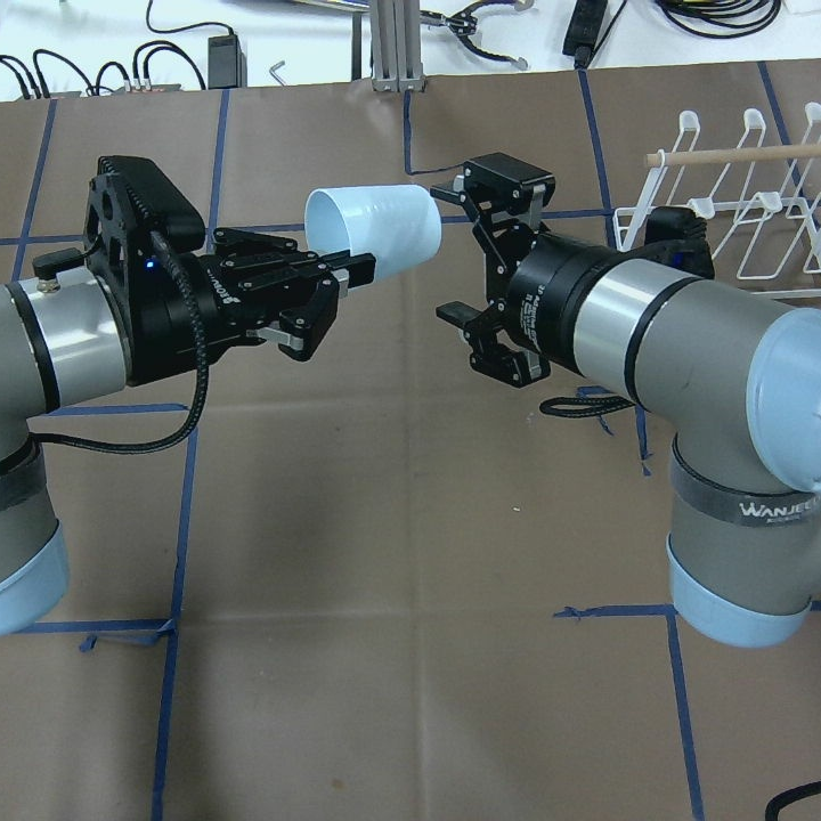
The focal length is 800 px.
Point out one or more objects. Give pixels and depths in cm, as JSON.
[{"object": "black power adapter", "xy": [226, 63], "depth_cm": 120.2}, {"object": "black power strip", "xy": [584, 23], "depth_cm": 119.8}, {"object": "aluminium frame post", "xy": [395, 50], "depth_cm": 100.6}]
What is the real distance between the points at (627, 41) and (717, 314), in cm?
98.3
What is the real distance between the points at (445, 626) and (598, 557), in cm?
16.9
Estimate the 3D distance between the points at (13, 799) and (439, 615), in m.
0.432
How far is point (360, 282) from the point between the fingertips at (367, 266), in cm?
1.8
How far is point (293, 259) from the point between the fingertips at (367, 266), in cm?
5.6
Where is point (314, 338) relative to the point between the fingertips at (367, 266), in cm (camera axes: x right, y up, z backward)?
-3.2, -5.7, 6.2
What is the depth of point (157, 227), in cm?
40.4
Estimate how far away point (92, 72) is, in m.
1.205
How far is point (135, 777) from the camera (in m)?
0.740
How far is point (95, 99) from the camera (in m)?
1.106
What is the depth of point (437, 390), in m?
0.884
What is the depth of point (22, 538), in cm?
45.3
